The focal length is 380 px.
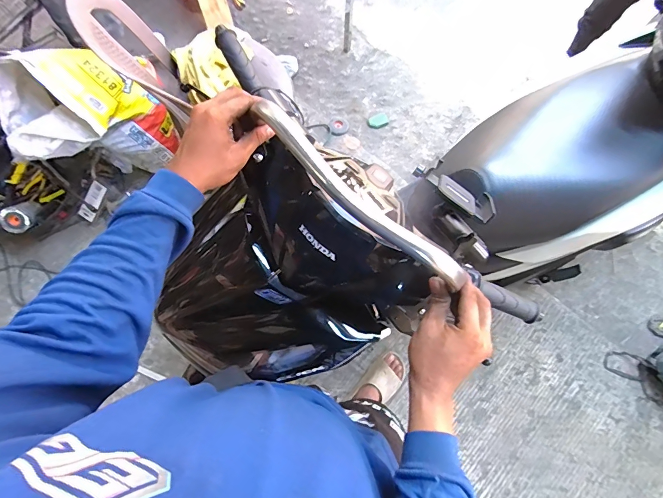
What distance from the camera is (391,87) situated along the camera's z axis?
173.7 cm

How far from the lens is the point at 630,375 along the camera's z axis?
4.731 feet

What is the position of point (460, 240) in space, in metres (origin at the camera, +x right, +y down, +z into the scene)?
(0.156, -0.010, 0.465)

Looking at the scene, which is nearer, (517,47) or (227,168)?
(227,168)

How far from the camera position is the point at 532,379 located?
1443 mm

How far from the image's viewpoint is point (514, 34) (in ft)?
6.038

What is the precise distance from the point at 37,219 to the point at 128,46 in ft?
2.586

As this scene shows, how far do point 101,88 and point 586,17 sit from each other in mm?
1793

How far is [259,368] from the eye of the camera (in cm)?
65.8

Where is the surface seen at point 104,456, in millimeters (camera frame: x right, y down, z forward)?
(-128, 117, 216)

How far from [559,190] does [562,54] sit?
1.372 metres

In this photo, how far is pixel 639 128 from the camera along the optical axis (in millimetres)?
801

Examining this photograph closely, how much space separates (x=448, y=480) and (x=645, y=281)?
158.0 centimetres

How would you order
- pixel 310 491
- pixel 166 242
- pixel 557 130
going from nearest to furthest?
pixel 310 491
pixel 166 242
pixel 557 130

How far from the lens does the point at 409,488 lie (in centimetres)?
39.7

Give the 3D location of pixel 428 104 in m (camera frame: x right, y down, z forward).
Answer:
(0.433, -0.647, 1.719)

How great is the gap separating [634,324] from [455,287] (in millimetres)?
1490

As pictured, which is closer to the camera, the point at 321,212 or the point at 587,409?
the point at 321,212

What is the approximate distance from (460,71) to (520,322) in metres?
1.137

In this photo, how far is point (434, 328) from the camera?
44.6 centimetres

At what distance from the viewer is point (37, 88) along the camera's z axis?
1.284 m

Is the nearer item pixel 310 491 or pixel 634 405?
pixel 310 491

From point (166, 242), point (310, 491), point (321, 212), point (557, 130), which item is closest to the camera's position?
point (310, 491)
